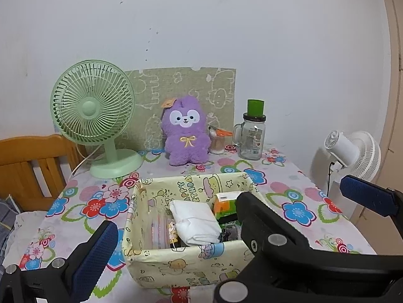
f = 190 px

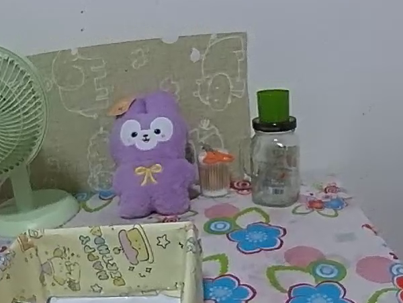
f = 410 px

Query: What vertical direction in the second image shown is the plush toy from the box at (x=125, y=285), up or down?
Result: up
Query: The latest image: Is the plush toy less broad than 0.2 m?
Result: yes
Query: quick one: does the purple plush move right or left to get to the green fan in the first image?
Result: left
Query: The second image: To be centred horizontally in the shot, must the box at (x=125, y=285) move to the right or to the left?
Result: right
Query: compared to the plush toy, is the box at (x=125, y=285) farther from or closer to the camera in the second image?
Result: closer
